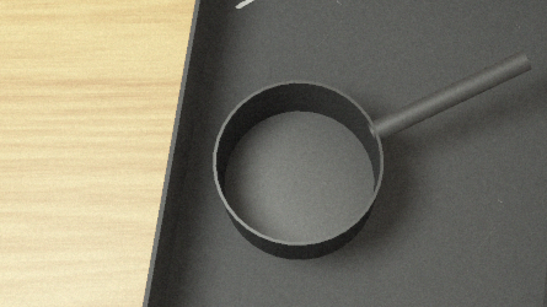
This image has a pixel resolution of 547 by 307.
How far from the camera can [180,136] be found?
135.1 centimetres

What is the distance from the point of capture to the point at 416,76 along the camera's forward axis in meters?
1.457

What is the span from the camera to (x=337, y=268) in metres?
1.405

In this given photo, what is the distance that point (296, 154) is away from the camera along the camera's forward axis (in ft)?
4.706

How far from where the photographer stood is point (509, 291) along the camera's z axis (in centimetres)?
139.3
